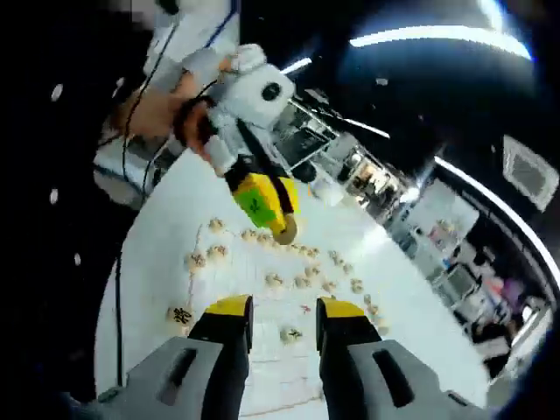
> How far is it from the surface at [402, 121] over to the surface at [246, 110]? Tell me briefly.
Just about 4.34 m.
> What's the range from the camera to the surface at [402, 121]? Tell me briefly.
Close to 3.09 m.
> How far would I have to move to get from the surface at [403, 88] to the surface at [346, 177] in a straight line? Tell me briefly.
roughly 3.41 m
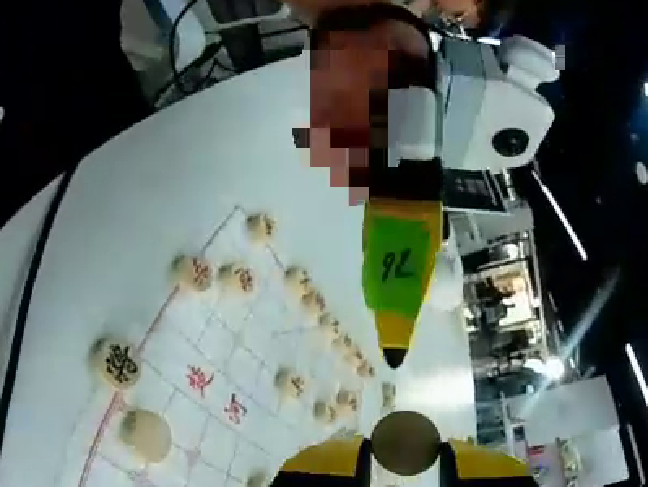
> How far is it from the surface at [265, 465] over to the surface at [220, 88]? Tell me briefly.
Just about 0.32 m.
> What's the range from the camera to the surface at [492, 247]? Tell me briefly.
Close to 5.03 m.
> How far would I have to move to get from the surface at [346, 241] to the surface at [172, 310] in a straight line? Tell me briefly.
roughly 0.30 m
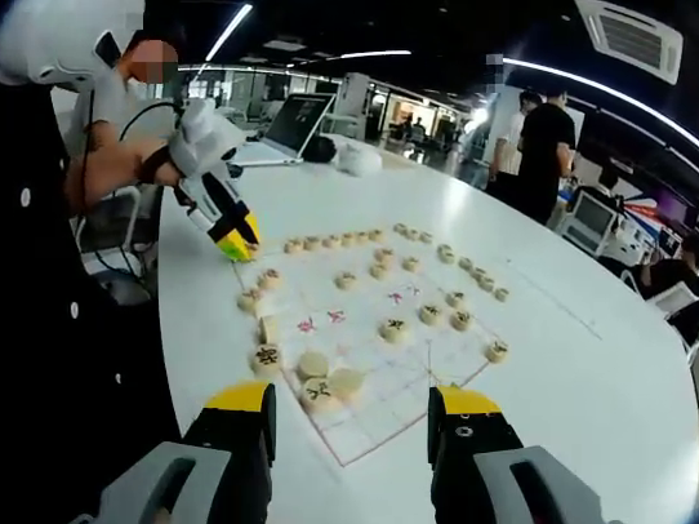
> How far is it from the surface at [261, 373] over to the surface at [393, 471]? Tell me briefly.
Just about 0.13 m.
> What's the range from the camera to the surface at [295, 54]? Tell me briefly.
Close to 4.58 m.
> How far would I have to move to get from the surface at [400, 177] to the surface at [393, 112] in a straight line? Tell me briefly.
roughly 5.30 m
